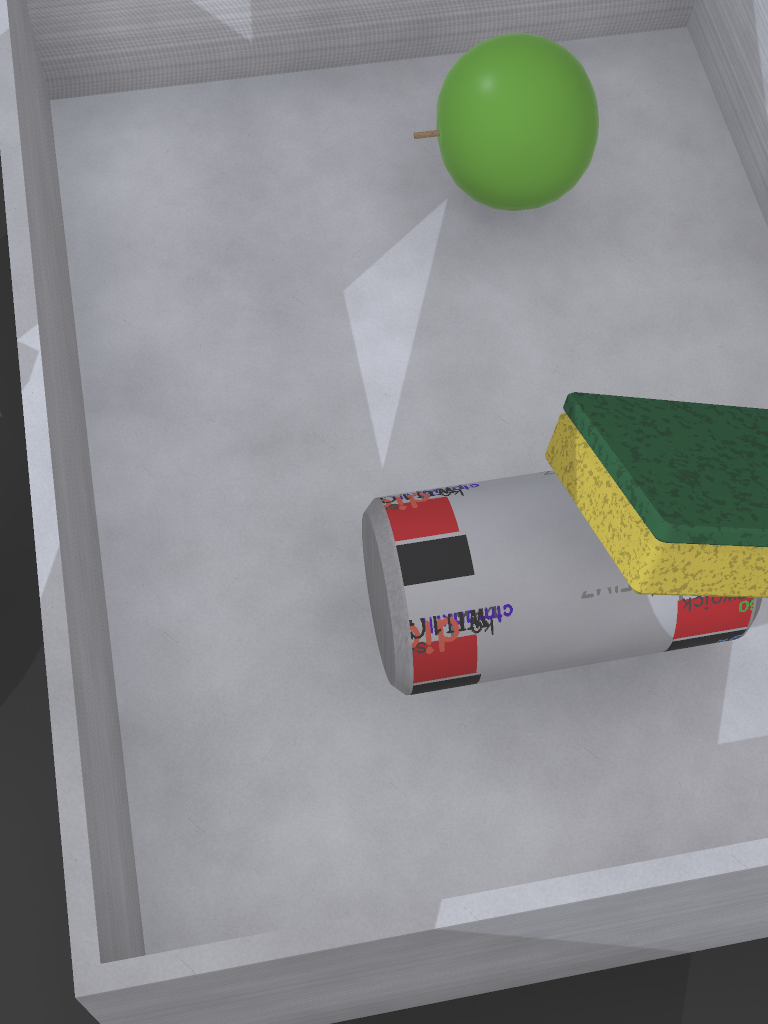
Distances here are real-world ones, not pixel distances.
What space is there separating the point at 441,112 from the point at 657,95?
0.397 feet

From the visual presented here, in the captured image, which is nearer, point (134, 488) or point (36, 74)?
point (134, 488)

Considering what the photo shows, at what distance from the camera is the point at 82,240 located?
572 millimetres

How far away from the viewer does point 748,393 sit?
54.9 centimetres

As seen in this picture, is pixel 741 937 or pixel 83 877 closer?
pixel 83 877

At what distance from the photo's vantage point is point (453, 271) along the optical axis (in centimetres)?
57.2

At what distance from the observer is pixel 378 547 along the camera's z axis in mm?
443

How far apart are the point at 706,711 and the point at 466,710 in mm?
83

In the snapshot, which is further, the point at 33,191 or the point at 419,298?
the point at 419,298

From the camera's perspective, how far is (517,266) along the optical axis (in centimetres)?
57.4

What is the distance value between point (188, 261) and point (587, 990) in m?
0.32

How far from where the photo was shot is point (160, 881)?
1.487ft

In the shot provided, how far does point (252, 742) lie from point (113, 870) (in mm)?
96

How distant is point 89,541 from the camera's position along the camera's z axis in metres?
0.47

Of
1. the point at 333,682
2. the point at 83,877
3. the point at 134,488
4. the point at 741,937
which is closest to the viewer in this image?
the point at 83,877

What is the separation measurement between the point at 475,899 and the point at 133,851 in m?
0.16

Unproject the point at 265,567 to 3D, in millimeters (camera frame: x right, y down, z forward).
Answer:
(-43, 20, 507)

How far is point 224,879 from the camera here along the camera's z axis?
454 mm

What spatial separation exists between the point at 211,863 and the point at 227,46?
343 millimetres

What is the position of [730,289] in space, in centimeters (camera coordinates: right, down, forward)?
(14.1, -9.0, 57.3)

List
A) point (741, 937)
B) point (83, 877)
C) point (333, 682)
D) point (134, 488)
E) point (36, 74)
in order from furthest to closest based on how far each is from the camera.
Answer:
1. point (36, 74)
2. point (134, 488)
3. point (333, 682)
4. point (741, 937)
5. point (83, 877)

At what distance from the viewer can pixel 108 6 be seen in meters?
0.57

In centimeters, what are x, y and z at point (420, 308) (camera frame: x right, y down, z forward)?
(1.5, -8.1, 56.3)
